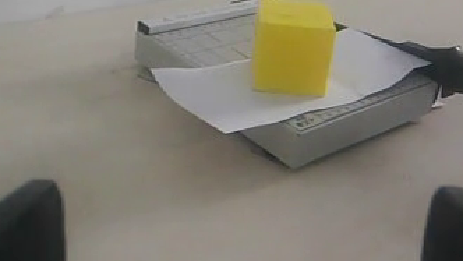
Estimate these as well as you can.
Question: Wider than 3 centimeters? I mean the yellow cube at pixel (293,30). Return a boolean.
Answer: True

